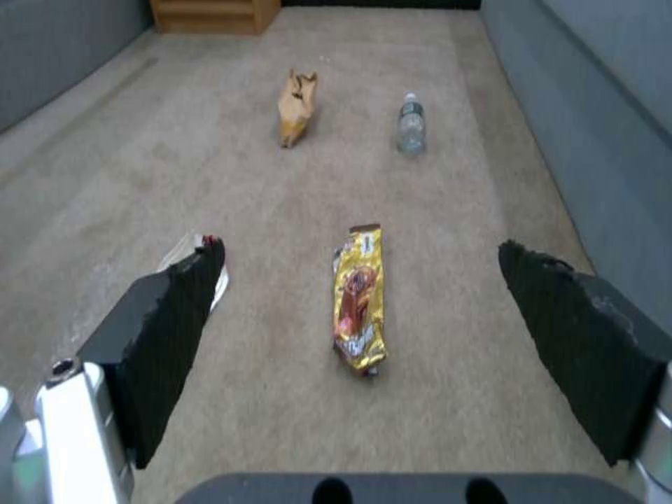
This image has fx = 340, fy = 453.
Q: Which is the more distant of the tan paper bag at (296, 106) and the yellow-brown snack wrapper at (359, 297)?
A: The tan paper bag
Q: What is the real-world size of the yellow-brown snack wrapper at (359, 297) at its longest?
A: About 19.4 cm
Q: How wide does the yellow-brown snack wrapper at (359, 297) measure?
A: About 6.8 cm
